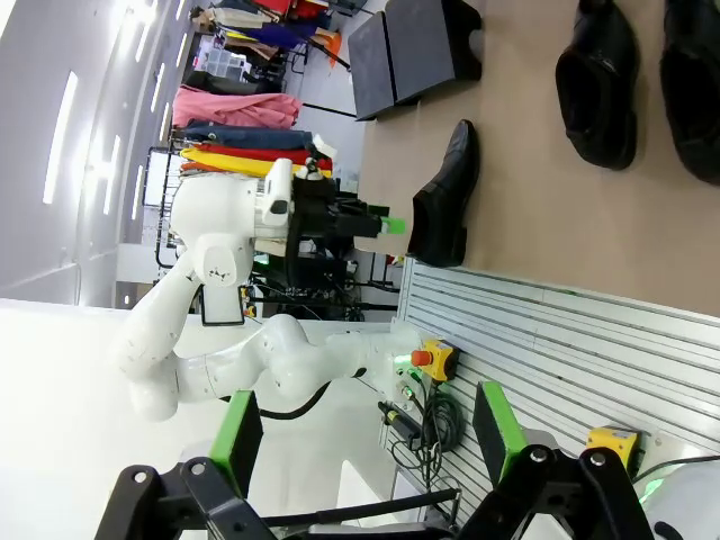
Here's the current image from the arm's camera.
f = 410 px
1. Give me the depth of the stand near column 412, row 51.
Looks like 75.4cm.
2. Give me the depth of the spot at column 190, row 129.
Looks like 189.0cm.
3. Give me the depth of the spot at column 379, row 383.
Looks like 102.7cm.
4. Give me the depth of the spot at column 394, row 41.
Looks like 80.1cm.
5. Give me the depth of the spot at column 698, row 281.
Looks like 33.4cm.
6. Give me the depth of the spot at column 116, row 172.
Looks like 464.1cm.
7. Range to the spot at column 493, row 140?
Maybe 65.8cm.
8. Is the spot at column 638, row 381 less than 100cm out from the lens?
yes
